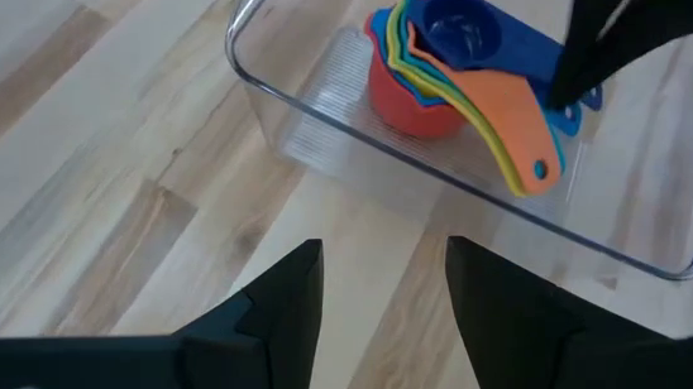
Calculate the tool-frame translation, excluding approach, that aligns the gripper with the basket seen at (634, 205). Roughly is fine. 20 cm to the right and 6 cm down
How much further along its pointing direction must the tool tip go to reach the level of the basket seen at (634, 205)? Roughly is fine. 18 cm
